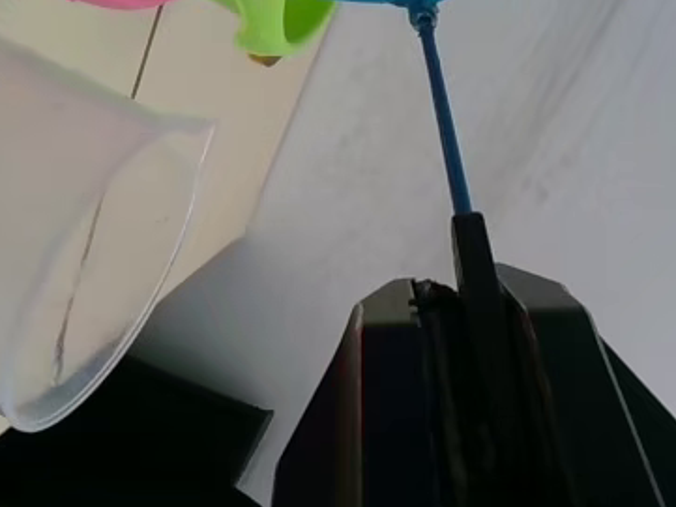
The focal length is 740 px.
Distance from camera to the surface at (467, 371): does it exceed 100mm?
no
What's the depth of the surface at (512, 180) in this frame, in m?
0.786m
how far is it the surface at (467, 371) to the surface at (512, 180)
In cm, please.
74.0cm
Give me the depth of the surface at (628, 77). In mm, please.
727mm
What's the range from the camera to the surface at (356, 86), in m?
0.801m
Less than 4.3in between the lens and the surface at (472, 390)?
yes
